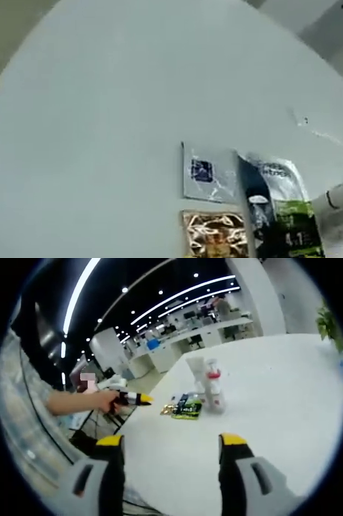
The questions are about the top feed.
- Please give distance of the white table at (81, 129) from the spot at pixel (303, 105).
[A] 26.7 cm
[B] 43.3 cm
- B
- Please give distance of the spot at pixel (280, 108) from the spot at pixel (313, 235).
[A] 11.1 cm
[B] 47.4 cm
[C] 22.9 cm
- C
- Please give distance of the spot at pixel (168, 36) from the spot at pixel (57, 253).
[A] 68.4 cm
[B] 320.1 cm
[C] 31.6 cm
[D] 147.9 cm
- C
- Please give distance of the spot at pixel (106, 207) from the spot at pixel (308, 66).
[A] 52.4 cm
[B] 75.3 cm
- B
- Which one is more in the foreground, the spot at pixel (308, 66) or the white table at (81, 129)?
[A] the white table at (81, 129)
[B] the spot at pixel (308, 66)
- A
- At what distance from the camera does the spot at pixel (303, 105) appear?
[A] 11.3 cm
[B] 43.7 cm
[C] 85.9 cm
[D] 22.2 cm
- B
